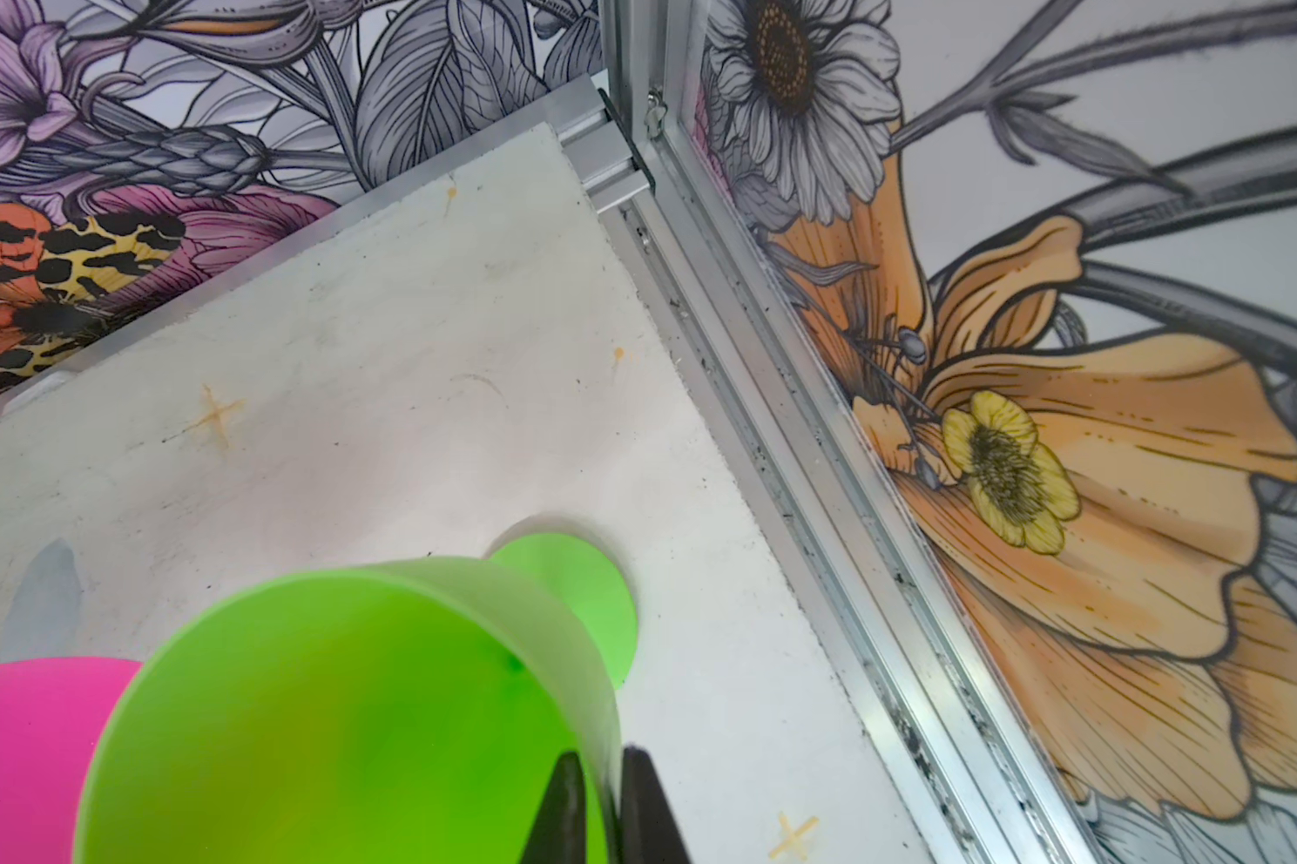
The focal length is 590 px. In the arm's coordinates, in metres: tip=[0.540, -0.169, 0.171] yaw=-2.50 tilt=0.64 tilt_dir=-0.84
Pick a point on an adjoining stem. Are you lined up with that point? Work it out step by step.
Adjoining stem: at (1287, 347)
Spot straight below the gripper: (629, 637)
Offset right in the picture ≈ 0.137 m
Offset up in the picture ≈ 0.073 m
Picture right, in the arm's axes = (cos(yaw), sin(yaw)) = (cos(-2.50), sin(-2.50)) = (-0.801, -0.598)
Picture up, in the arm's axes = (-sin(yaw), cos(yaw)) = (0.598, -0.801)
Move = offset right × picture right + offset up × picture up = 0.137 × (-0.801, -0.598) + 0.073 × (0.598, -0.801) = (-0.066, -0.140) m
Goal = tip + move = (0.540, -0.169) + (-0.066, -0.140) = (0.474, -0.309) m
Distance to move = √((-0.066)² + (-0.140)²) = 0.155 m
Lined up (within 0.02 m)? 0.155 ≥ 0.02, so no
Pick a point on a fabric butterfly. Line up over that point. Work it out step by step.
Fabric butterfly: at (38, 267)
Spot straight below the gripper: (629, 637)
Offset right in the picture ≈ -0.257 m
Offset up in the picture ≈ 0.147 m
Picture right, in the arm's axes = (cos(yaw), sin(yaw)) = (cos(-2.50), sin(-2.50)) = (-0.801, -0.598)
Picture up, in the arm's axes = (-sin(yaw), cos(yaw)) = (0.598, -0.801)
Move = offset right × picture right + offset up × picture up = -0.257 × (-0.801, -0.598) + 0.147 × (0.598, -0.801) = (0.294, 0.036) m
Goal = tip + move = (0.540, -0.169) + (0.294, 0.036) = (0.834, -0.133) m
Distance to move = √(0.294² + 0.036²) = 0.296 m
Lined up already (within 0.02 m)? 0.296 ≥ 0.02, so no
